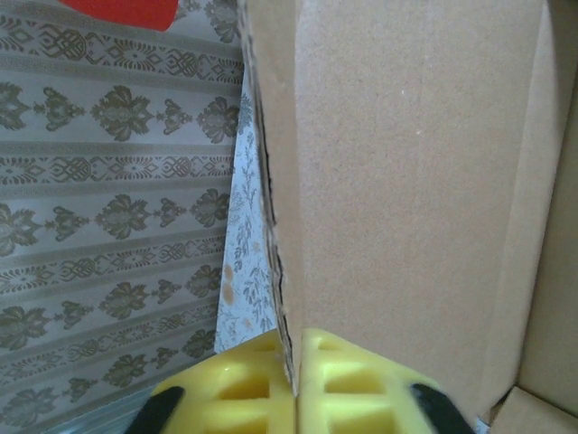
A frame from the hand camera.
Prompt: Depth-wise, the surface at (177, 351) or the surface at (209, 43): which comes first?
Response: surface at (209, 43)

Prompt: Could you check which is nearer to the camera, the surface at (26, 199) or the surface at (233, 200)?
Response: surface at (26, 199)

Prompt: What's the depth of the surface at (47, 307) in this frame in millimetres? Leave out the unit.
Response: 472

